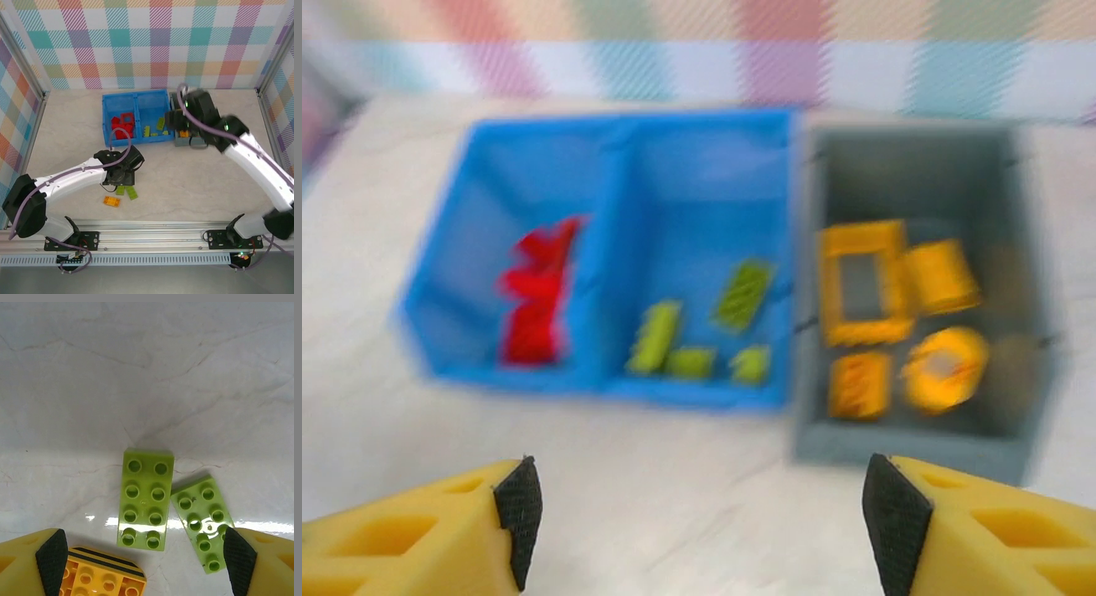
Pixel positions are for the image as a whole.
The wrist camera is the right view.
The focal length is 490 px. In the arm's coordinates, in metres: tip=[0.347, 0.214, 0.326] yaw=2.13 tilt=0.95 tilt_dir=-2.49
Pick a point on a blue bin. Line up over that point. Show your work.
Blue bin: at (674, 393)
Where the gripper would land: (758, 536)
Gap right in the picture ~ -0.054 m
Gap up in the picture ~ 0.098 m
Picture right, in the arm's axes = (cos(yaw), sin(yaw)) = (cos(2.13), sin(2.13)) = (-0.531, 0.848)
Picture up, in the arm's axes = (-sin(yaw), cos(yaw)) = (-0.848, -0.531)
Move = gap right * picture right + gap up * picture up = -0.054 * (-0.531, 0.848) + 0.098 * (-0.848, -0.531) = (-0.054, -0.098) m
Goal = tip + move = (0.347, 0.214) + (-0.054, -0.098) = (0.293, 0.116) m
Distance to move = sqrt((-0.054)**2 + (-0.098)**2) = 0.112 m
Already lined up (within 0.02 m)? 0.112 >= 0.02, so no
